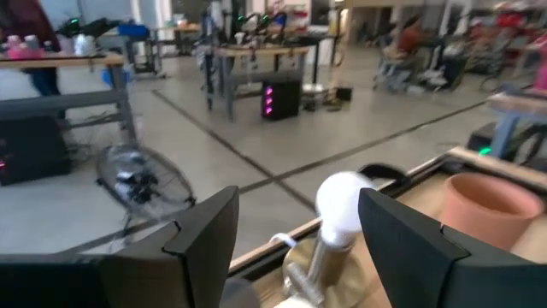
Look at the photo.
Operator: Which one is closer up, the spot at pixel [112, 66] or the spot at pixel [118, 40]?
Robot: the spot at pixel [112, 66]
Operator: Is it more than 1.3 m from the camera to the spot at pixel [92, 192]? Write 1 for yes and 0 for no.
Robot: 1
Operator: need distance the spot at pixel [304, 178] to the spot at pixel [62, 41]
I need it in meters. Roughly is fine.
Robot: 2.3 m
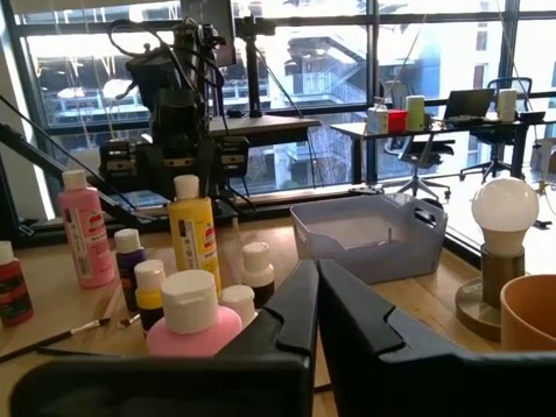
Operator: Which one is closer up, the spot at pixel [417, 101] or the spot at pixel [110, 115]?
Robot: the spot at pixel [417, 101]
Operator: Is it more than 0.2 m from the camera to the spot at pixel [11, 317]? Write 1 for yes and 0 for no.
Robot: 1
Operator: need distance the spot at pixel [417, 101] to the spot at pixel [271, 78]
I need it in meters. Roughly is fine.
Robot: 1.4 m
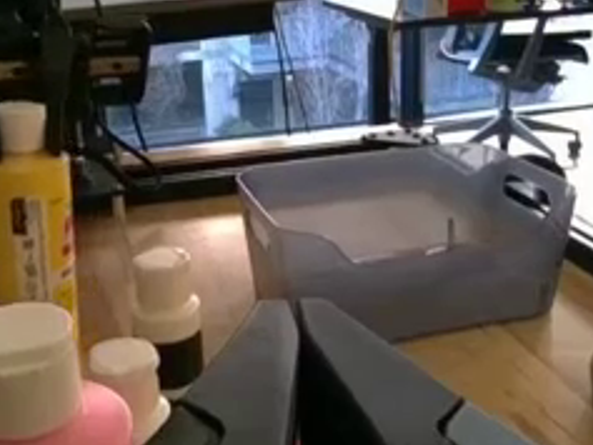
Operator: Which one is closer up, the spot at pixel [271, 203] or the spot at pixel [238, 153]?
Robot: the spot at pixel [271, 203]
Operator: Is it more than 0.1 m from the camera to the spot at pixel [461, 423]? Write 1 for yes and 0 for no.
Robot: 0
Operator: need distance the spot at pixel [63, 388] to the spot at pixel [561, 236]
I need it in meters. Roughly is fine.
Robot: 0.4 m
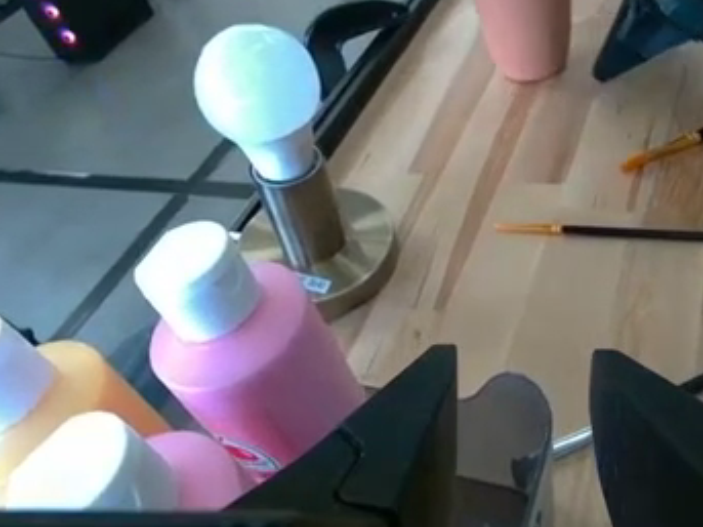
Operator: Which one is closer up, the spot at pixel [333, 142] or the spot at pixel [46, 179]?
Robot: the spot at pixel [333, 142]
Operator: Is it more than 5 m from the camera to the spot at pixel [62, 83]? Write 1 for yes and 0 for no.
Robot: 0
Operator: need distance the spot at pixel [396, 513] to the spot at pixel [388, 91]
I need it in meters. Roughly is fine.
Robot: 0.5 m
